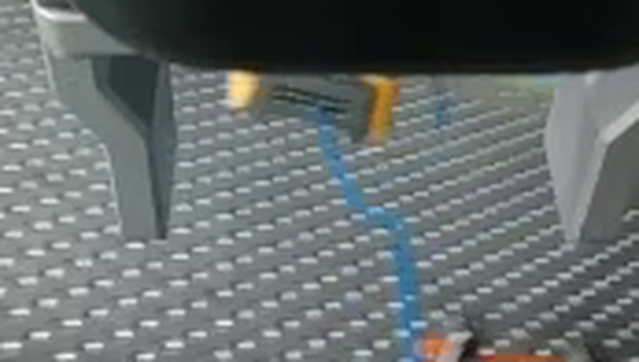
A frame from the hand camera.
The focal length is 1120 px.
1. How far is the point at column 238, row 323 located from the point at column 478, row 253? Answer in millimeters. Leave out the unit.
160
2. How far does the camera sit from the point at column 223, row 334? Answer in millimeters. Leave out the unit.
452
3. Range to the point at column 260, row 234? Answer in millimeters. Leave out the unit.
525
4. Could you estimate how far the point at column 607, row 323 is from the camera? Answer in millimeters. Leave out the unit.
554
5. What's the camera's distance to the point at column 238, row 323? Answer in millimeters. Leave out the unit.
462
